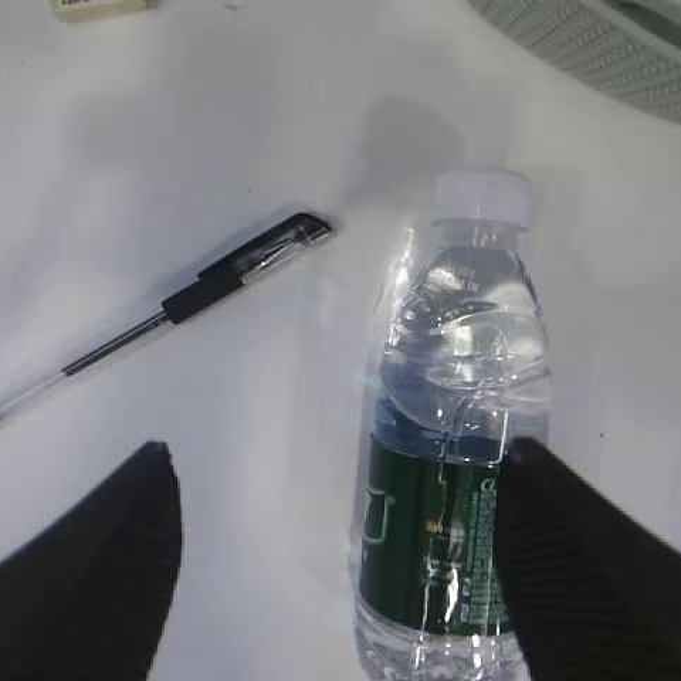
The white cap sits 14 cm from the gripper's fingertips.
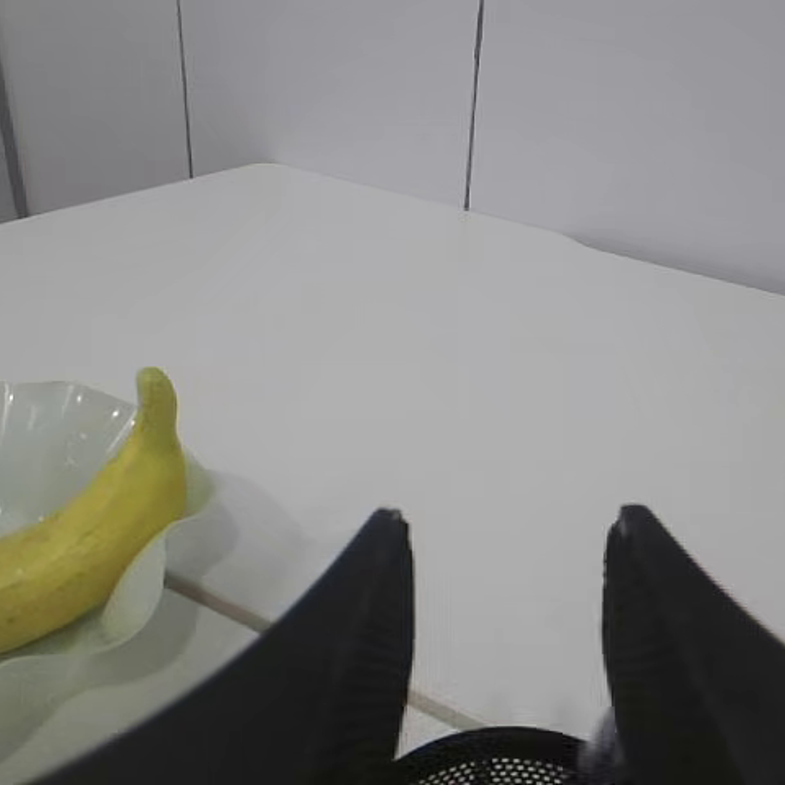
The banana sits 26 cm from the gripper's fingertips.
